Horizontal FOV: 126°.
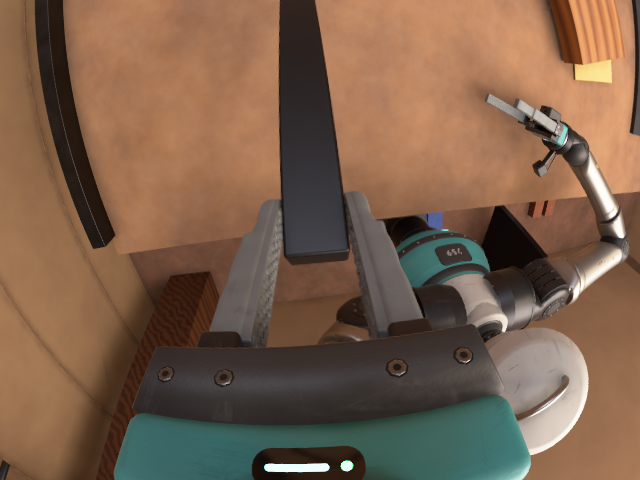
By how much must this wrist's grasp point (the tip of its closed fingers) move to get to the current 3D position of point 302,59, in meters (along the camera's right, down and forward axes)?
(-0.010, -0.116, 0.021)

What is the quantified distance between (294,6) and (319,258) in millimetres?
237

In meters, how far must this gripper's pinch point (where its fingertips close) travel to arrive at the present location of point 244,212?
0.407

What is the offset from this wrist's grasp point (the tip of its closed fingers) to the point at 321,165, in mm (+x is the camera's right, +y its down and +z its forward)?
(4, -24, -5)

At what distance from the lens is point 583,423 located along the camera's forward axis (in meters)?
0.757

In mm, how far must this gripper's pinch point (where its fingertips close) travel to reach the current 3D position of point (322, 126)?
52

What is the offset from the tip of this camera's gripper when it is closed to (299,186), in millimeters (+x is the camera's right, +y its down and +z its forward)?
(-8, -11, -8)

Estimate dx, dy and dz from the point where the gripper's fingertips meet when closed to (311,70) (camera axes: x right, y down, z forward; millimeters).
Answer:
(-3, -103, 17)

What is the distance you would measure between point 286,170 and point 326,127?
0.124 ft

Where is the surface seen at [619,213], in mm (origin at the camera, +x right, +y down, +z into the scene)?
(674, -60, 405)

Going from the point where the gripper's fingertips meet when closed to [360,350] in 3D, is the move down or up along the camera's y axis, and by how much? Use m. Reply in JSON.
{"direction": "down", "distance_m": 0.042}

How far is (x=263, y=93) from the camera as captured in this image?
1.443ft

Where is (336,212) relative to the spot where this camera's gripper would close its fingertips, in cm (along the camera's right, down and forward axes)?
(1.2, 0.4, -1.3)

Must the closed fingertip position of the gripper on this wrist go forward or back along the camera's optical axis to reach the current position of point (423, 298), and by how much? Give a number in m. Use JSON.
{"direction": "forward", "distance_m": 0.241}

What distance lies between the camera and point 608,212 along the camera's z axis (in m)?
0.419

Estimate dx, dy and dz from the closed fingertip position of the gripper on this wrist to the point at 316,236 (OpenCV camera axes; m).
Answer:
(0.002, 0.016, -0.016)

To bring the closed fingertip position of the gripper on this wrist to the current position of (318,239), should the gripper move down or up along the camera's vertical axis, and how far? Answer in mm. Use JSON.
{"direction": "down", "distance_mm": 18}

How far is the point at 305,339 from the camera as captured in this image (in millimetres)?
1510

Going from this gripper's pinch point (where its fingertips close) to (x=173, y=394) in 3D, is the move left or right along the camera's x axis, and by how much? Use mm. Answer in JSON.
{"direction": "left", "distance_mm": 28}

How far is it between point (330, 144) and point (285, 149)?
27 mm
